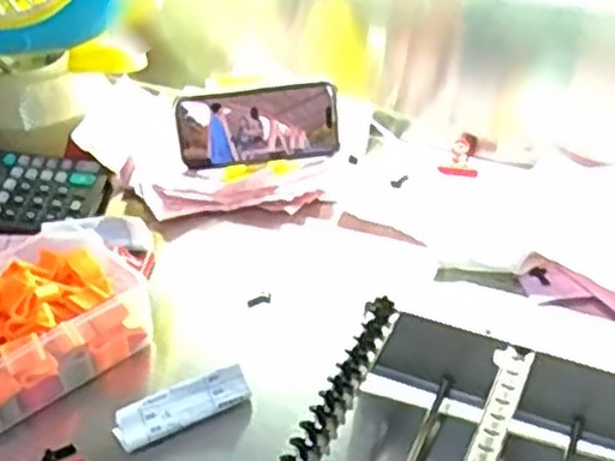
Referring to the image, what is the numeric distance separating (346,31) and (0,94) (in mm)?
407

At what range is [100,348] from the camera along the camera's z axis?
0.61m

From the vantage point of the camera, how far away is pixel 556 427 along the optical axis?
0.57m

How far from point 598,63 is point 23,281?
0.69 m

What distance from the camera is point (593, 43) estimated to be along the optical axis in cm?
99.7

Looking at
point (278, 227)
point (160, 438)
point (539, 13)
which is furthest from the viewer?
point (539, 13)

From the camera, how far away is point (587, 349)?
663 mm

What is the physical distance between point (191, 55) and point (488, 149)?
383mm

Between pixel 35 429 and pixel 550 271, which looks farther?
pixel 550 271

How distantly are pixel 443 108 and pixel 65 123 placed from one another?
39.4 centimetres

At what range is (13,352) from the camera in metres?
0.57

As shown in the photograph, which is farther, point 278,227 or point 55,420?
point 278,227

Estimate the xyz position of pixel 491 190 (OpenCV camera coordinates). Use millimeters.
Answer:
(170, -37, 811)

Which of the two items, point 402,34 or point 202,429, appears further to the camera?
point 402,34

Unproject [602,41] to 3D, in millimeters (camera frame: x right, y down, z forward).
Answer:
(330, -212, 992)

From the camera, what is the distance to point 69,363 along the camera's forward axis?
1.973 ft

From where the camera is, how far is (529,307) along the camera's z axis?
2.255 feet

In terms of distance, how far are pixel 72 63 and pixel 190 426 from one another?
408mm

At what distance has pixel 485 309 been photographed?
0.69 metres

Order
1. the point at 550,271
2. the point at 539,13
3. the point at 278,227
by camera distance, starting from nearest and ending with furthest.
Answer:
the point at 550,271, the point at 278,227, the point at 539,13

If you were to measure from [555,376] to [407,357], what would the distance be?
10.9 centimetres

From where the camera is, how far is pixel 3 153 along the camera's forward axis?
2.742ft

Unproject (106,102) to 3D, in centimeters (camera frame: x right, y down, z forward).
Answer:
(-20.2, -12.9, 87.2)
